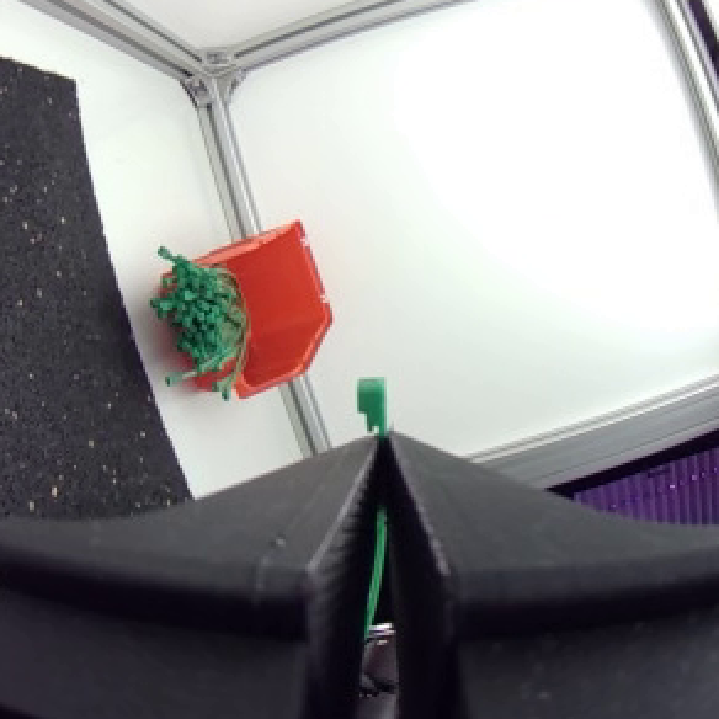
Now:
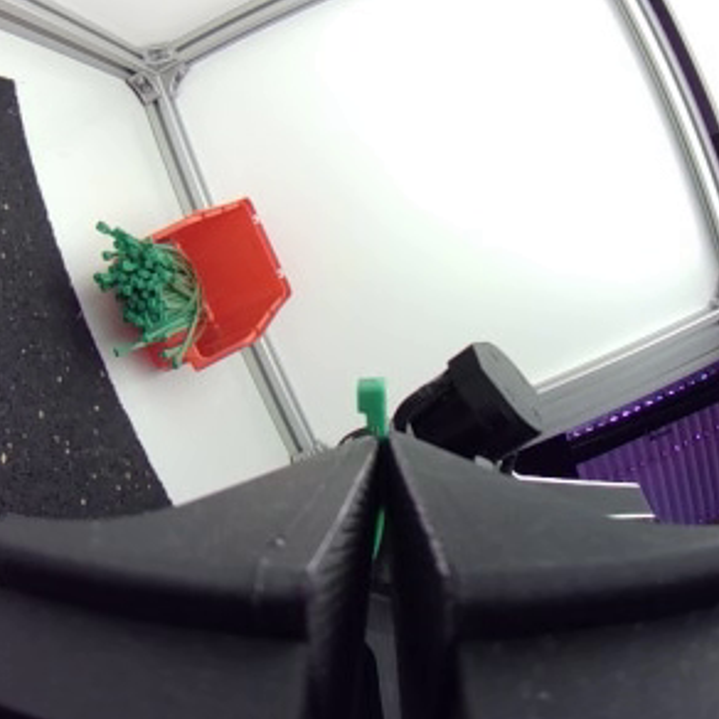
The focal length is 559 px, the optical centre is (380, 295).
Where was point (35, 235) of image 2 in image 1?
[90, 251]
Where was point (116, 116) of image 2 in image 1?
[171, 121]
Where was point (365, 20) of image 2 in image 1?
[431, 49]
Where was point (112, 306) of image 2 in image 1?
[164, 331]
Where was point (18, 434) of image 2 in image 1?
[69, 465]
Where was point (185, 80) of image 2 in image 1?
[241, 87]
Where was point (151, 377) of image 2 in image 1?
[197, 405]
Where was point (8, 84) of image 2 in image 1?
[69, 85]
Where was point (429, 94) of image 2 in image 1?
[488, 132]
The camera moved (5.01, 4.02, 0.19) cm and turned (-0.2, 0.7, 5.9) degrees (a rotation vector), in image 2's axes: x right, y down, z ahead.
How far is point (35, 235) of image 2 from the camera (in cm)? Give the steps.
In image 1: (90, 251)
Lens distortion: too large to triangulate
Estimated depth ≈ 42.5 cm
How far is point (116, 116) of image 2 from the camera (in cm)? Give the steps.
In image 1: (171, 121)
Lens distortion: too large to triangulate
Estimated depth ≈ 68.1 cm
